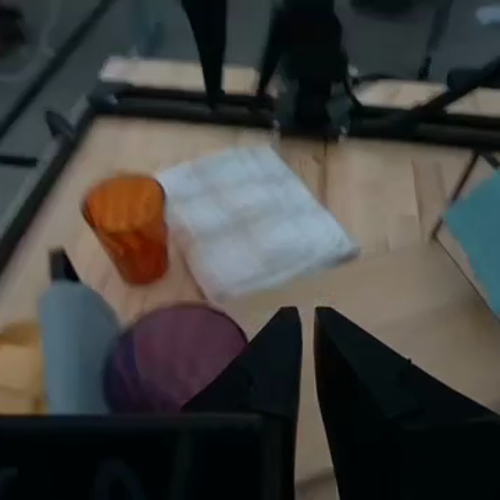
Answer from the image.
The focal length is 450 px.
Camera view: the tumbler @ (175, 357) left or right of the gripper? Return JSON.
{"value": "left"}
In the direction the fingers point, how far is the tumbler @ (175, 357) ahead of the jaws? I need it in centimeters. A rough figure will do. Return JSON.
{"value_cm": 14}
